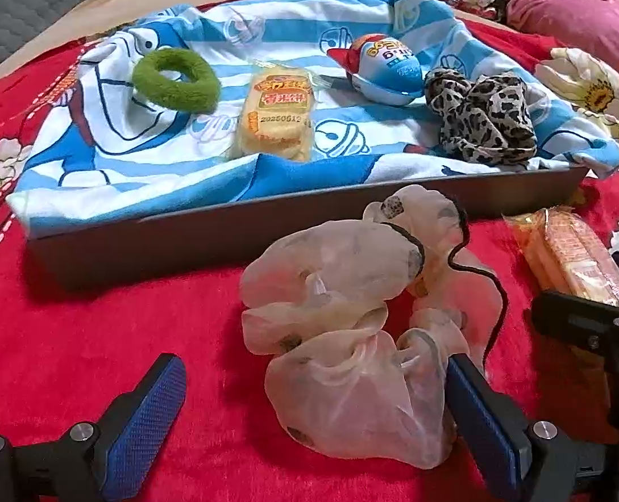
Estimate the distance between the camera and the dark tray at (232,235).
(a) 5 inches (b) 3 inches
a
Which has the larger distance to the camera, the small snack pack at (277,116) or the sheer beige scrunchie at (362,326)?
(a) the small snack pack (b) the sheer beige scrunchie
a
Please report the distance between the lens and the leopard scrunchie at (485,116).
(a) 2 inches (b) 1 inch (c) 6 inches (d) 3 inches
c
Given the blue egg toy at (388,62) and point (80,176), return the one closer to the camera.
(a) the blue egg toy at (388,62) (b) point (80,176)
b
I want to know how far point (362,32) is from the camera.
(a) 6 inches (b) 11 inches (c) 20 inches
b
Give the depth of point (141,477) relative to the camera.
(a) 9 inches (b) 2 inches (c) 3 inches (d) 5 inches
c
